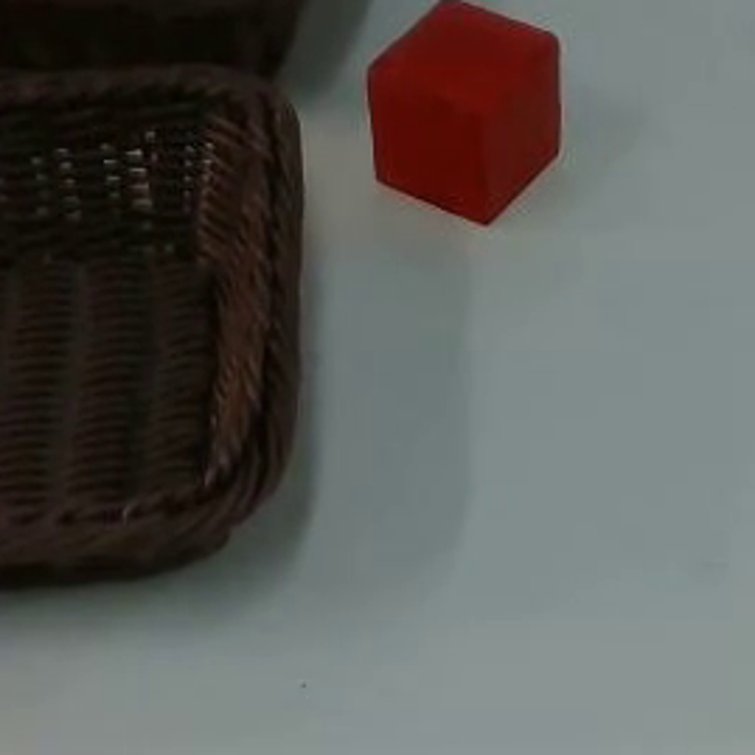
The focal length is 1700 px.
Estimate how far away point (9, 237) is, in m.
0.569
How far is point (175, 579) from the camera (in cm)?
49.7
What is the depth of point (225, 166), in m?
0.546
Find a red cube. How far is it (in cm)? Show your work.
Pixel: (467, 94)
Endpoints: (367, 75), (560, 144)
Size in the image = sqrt((560 - 367)^2 + (144 - 75)^2) = 205 px
True size: about 7.4 cm
Distance from the camera = focal length * true size / size in the image = 1700 * 7.4 / 205 = 61.4 cm
